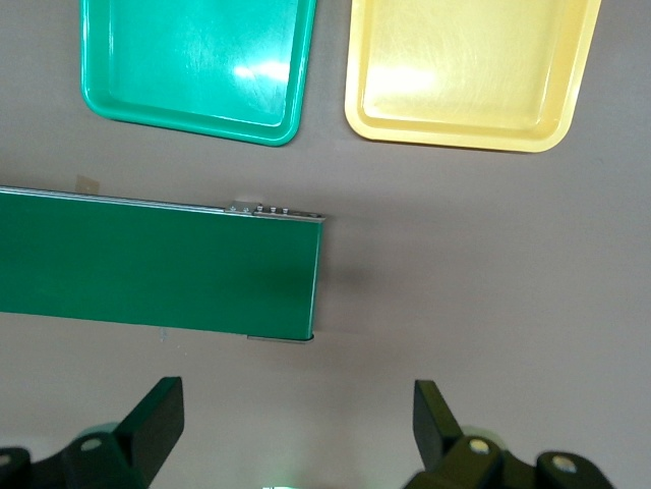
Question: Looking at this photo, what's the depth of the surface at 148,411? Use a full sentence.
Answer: Seen from the camera, the surface at 148,411 lies at a depth of 12.3 cm.

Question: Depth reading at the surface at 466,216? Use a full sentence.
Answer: The surface at 466,216 sits 51.1 cm from the camera.

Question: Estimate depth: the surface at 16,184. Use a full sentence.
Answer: In camera coordinates, the surface at 16,184 has a depth of 50.2 cm.

